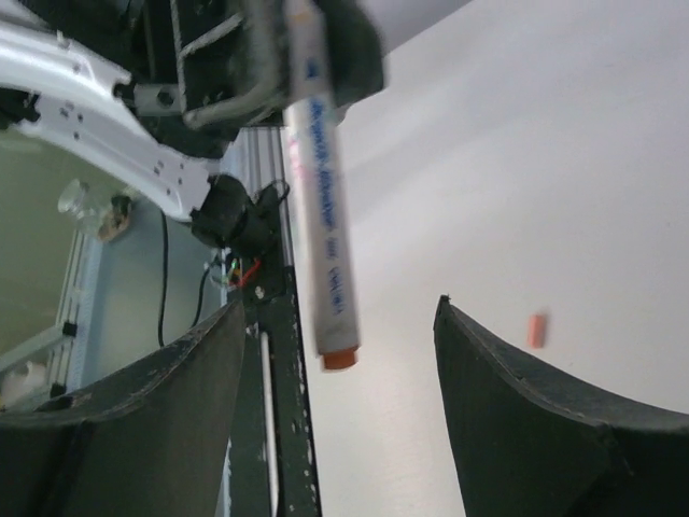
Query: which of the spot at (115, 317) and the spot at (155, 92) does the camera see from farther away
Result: The spot at (115, 317)
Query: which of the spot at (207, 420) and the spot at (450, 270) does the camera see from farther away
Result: The spot at (450, 270)
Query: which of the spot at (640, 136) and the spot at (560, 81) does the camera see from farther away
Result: The spot at (560, 81)
